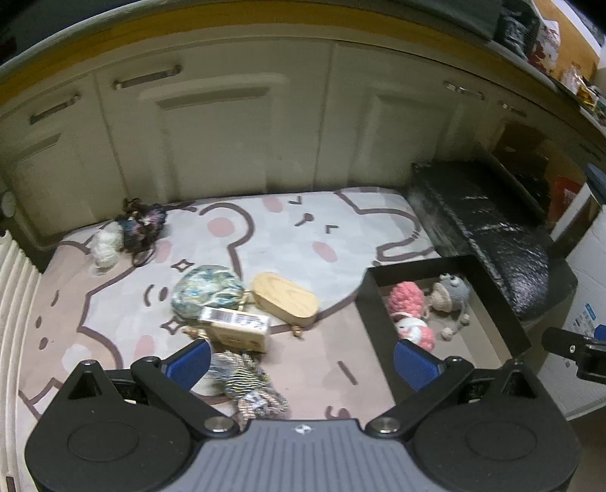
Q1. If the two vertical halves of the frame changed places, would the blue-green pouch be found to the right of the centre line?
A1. yes

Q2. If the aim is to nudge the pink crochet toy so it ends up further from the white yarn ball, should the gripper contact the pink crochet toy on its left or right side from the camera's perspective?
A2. left

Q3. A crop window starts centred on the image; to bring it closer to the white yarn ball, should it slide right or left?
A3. left

